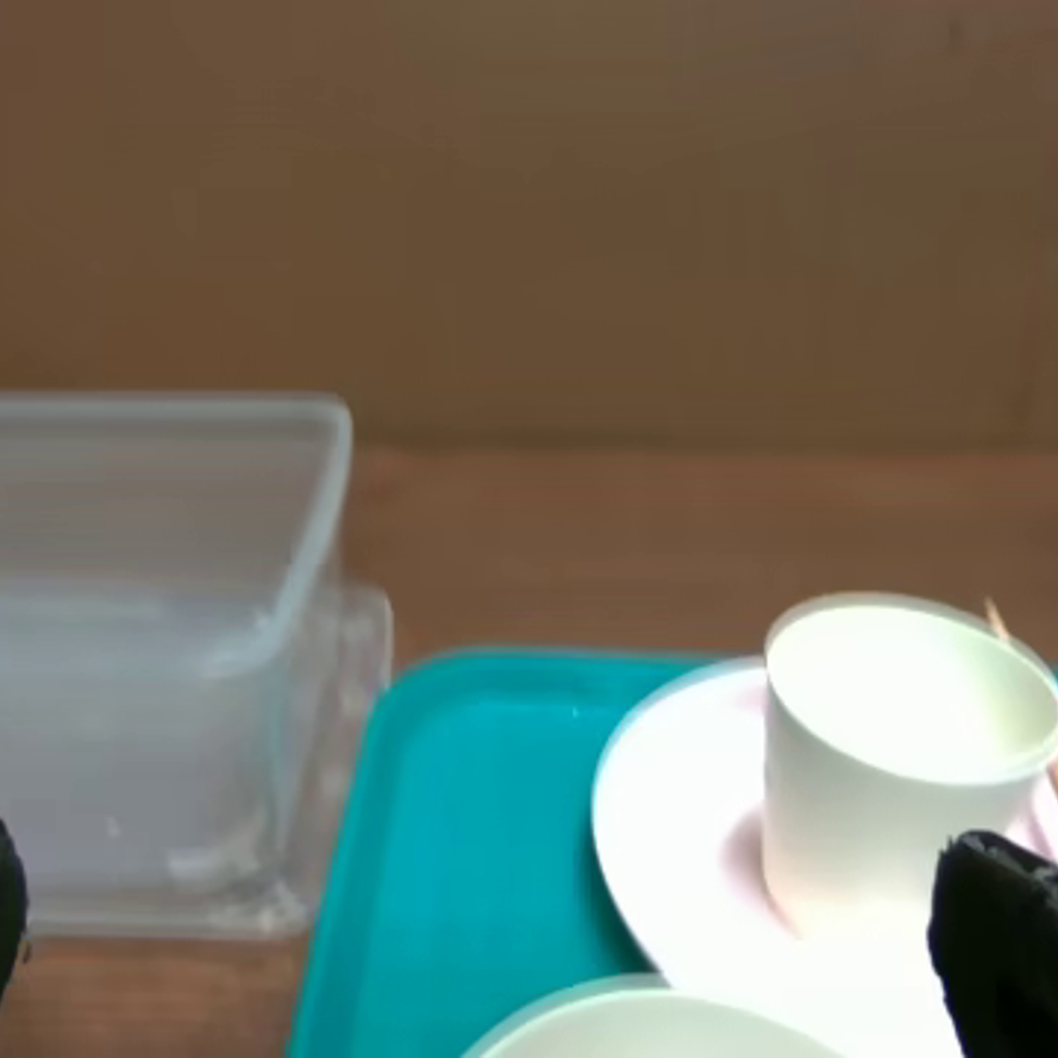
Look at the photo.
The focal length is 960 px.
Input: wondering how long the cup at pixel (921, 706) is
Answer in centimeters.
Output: 9.5 cm
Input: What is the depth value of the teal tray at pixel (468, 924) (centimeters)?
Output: 29.4 cm
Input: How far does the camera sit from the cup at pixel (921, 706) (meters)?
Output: 0.280 m
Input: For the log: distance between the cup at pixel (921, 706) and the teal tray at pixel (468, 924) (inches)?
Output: 6.0 in
